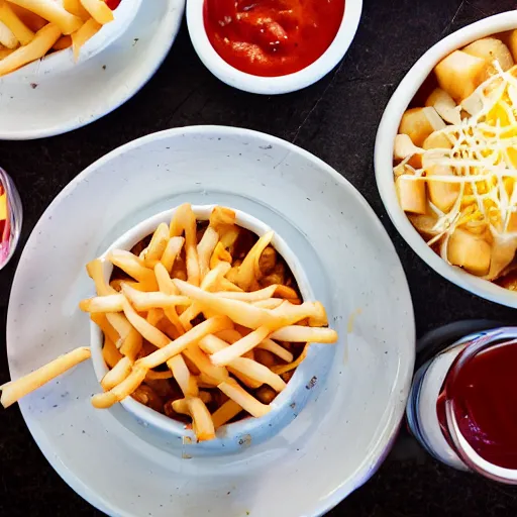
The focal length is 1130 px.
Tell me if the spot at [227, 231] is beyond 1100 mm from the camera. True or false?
False
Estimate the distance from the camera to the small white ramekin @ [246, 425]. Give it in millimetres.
Approximately 505 mm.
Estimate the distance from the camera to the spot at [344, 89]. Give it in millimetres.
The camera is 585 mm from the spot at [344, 89].
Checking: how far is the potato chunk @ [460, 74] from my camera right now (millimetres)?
Its depth is about 509 mm.
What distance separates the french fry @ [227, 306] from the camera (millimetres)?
About 471 mm.
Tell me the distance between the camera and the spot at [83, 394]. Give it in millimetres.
Around 545 mm.
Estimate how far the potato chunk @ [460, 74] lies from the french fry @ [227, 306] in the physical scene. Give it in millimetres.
That's roughly 151 mm.
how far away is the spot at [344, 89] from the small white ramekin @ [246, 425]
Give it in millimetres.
Roughly 188 mm in a straight line.
